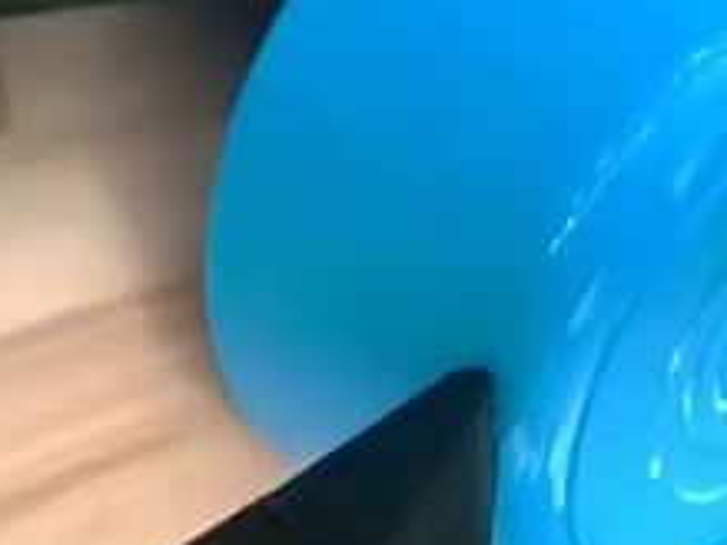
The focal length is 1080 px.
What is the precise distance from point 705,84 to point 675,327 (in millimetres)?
26

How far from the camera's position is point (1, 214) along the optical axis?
0.421 ft

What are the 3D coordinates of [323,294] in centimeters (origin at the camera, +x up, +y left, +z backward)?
(-0.2, 0.3, -11.2)

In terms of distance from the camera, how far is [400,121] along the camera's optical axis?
10.5cm

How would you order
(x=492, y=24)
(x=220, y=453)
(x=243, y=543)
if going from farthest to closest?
(x=220, y=453) → (x=492, y=24) → (x=243, y=543)

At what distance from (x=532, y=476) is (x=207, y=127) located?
5.9 centimetres

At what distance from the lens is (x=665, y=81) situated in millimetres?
94

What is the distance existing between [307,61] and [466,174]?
21mm

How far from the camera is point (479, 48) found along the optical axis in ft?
0.332

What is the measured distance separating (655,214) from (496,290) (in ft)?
0.054

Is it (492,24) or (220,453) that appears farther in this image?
(220,453)

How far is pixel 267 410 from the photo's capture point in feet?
0.425

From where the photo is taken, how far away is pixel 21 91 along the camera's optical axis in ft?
0.409

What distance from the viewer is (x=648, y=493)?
0.391 ft

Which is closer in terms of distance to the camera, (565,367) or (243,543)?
(243,543)

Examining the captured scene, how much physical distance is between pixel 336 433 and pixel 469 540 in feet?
0.102

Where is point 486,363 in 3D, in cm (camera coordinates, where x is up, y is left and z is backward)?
(-0.9, -1.2, -10.3)

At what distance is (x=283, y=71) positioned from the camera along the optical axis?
112 mm

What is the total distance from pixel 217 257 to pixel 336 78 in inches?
0.99

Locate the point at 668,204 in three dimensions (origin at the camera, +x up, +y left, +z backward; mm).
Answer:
(6, -28, -97)

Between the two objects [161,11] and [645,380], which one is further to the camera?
[161,11]

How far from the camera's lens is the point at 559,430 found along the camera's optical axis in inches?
4.12

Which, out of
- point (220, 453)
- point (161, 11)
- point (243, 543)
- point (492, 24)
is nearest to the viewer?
point (243, 543)
